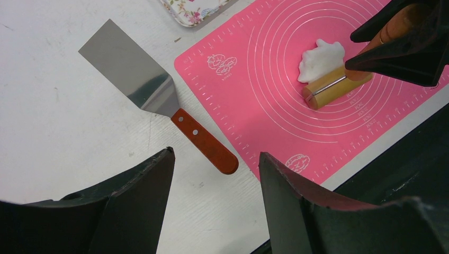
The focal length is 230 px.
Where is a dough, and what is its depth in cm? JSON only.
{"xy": [322, 58], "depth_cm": 34.9}
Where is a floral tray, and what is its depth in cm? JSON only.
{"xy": [189, 10], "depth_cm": 35.6}
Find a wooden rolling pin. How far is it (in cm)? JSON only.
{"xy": [342, 80], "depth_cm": 32.4}
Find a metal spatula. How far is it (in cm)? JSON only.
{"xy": [111, 51], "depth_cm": 35.3}
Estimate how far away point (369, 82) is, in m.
0.374
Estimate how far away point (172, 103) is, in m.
0.358
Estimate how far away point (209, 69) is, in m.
0.361
